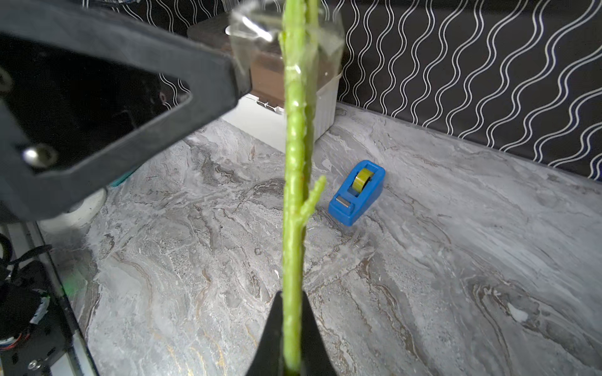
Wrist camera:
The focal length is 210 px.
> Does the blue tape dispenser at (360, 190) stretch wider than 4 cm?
Yes.
